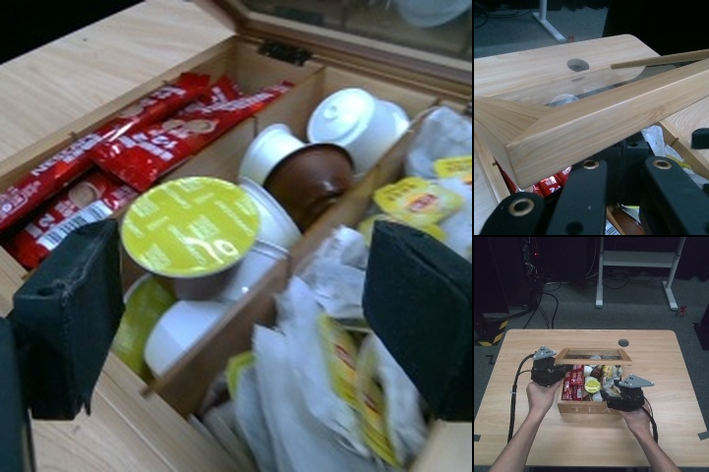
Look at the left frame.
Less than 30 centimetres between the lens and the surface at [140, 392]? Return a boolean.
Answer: true
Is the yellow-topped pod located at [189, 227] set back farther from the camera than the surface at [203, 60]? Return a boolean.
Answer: false
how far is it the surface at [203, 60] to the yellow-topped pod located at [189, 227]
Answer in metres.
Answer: 0.164 metres
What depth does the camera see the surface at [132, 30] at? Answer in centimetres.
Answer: 50.8 centimetres
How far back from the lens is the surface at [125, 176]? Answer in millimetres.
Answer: 188 millimetres
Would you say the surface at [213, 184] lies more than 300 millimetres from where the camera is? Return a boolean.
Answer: false
